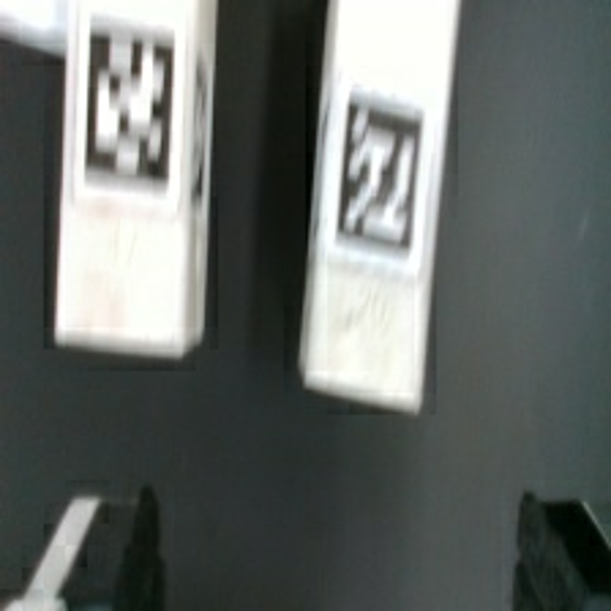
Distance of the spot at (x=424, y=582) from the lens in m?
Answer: Depth: 0.143 m.
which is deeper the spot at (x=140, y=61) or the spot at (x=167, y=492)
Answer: My answer is the spot at (x=167, y=492).
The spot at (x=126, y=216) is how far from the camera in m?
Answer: 0.107 m from the camera.
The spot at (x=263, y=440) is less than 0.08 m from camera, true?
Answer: No.
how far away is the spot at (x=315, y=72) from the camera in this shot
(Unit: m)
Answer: That's 0.141 m.
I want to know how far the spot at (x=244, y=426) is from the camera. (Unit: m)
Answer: The camera is 0.139 m from the spot at (x=244, y=426).
